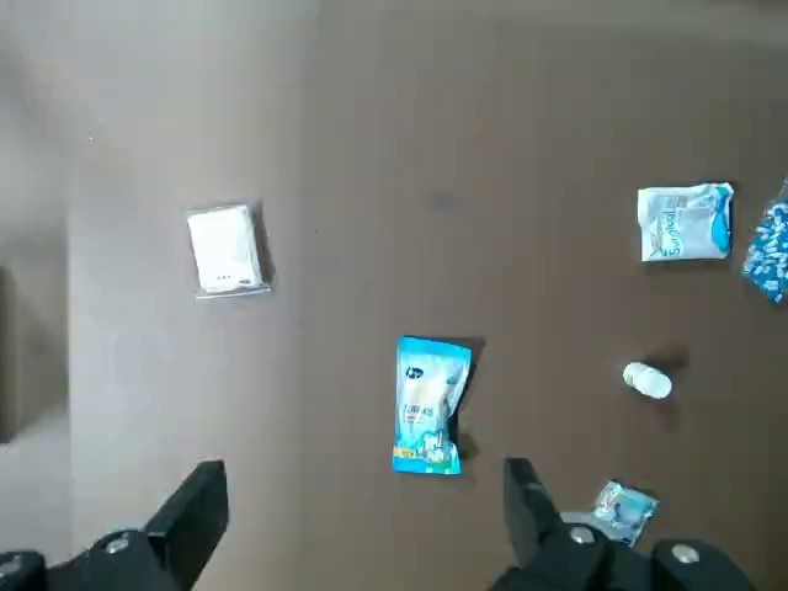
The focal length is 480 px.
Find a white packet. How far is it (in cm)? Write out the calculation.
Position in the image: (685, 221)
Edges: (639, 224), (729, 220)
Size in pixels = √((729 − 639)² + (224 − 220)²) = 90 px
Actual size ≈ 10.3 cm
Depth = focal length × actual size ÷ size in pixels = 480 × 10.3 ÷ 90 = 54.9 cm
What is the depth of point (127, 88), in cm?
58.0
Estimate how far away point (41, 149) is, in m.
0.59
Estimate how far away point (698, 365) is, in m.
0.61
